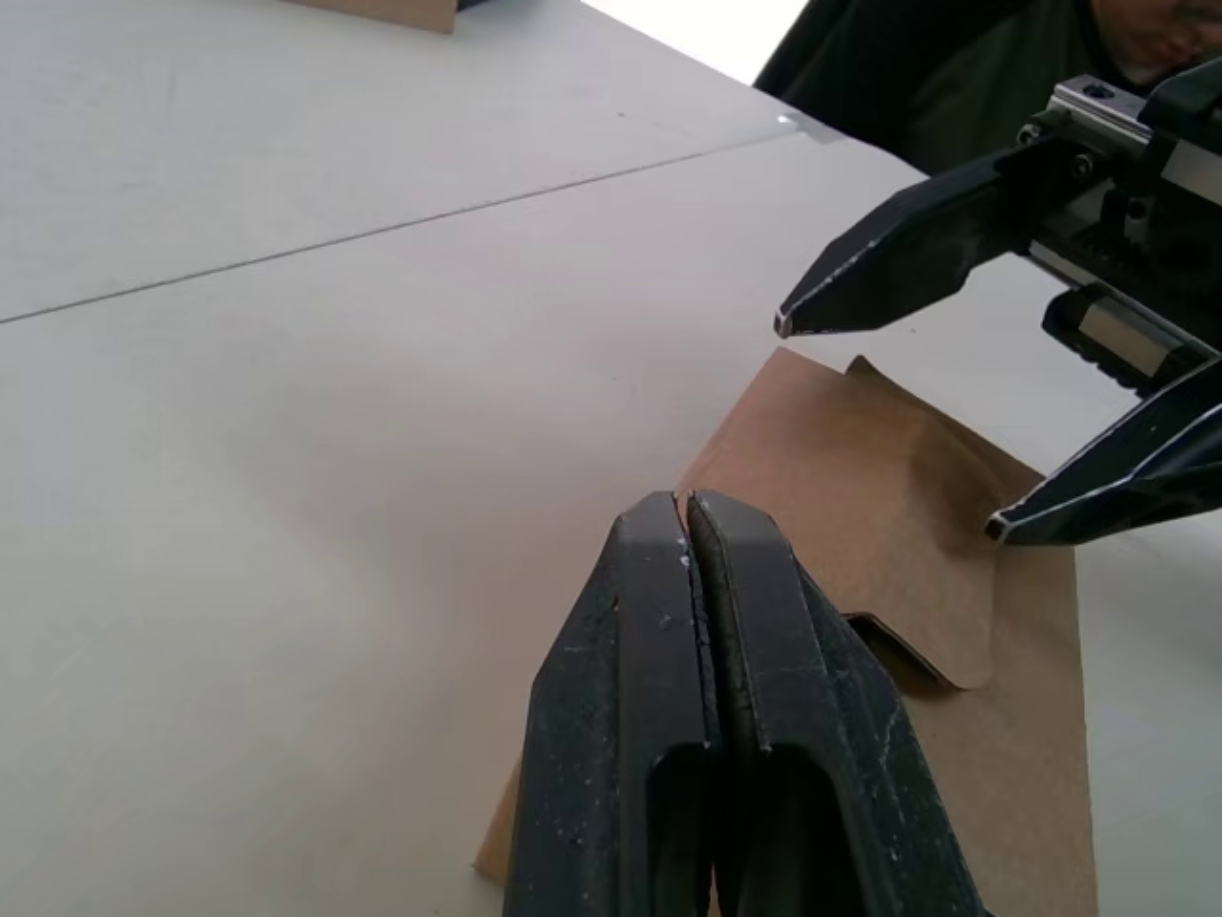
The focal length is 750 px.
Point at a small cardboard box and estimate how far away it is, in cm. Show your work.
Pixel: (881, 488)
Endpoints: (770, 360), (1089, 797)
Apparent span = √((1089 - 770)² + (797 - 360)²) = 541 px
Physical span ≈ 9.7 cm
Distance = focal length · physical span / apparent span = 750 · 9.7 / 541 = 13.4 cm
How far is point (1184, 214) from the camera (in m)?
0.144
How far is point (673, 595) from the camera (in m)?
0.070
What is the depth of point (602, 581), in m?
0.075
